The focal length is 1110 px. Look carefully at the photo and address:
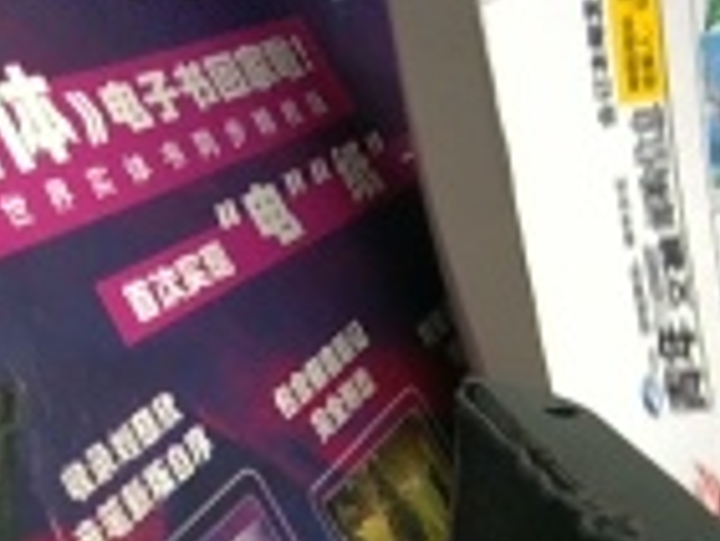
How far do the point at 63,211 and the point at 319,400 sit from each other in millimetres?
50

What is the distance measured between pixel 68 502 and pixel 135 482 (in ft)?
0.038

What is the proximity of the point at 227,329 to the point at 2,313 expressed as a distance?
4.0 cm

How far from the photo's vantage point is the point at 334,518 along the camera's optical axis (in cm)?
16.3

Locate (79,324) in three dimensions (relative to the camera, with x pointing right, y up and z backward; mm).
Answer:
(-38, -7, -146)

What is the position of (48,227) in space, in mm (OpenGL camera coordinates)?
(-43, 6, -151)

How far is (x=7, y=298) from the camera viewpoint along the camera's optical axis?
0.455ft

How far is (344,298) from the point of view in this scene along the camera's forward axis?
195mm

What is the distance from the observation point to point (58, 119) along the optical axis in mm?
165

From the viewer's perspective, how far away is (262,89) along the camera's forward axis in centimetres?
21.1

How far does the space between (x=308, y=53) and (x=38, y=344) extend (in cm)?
11.1

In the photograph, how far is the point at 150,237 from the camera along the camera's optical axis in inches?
6.54

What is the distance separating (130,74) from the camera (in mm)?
184

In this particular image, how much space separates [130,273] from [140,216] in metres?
0.012

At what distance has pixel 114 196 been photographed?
0.165m

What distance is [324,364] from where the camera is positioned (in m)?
0.181

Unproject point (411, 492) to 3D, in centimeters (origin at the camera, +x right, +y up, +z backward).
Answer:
(0.8, -3.6, -18.0)
